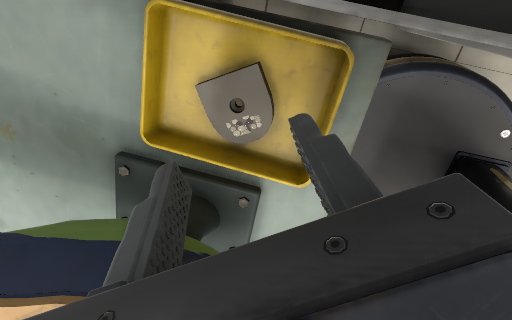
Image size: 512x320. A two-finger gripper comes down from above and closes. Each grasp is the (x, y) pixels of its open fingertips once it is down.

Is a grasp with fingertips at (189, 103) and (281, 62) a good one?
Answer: Yes

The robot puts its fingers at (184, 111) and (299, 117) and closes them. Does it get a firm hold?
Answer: Yes

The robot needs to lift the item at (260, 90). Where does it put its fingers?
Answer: [[199, 114], [284, 99]]

